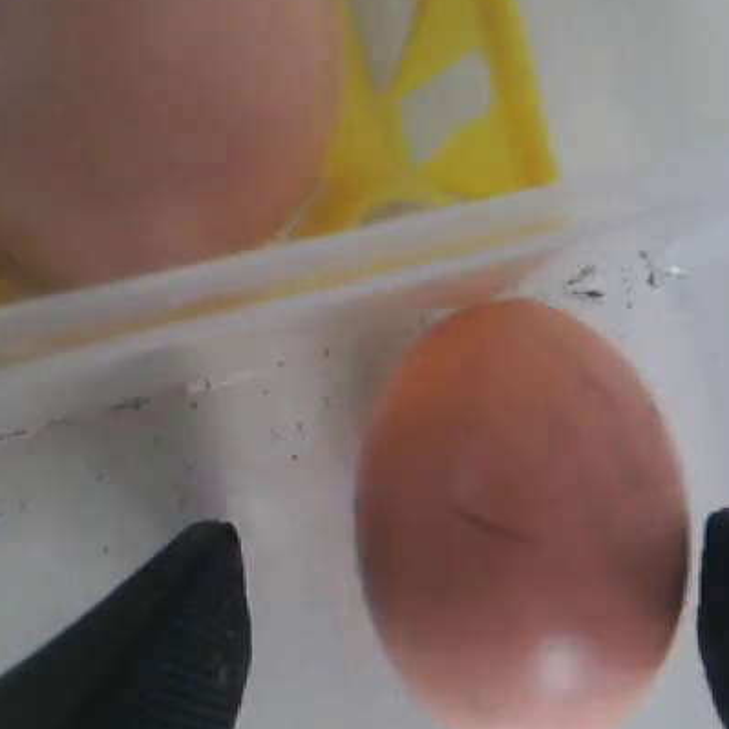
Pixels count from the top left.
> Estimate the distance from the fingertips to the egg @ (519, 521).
2.5cm
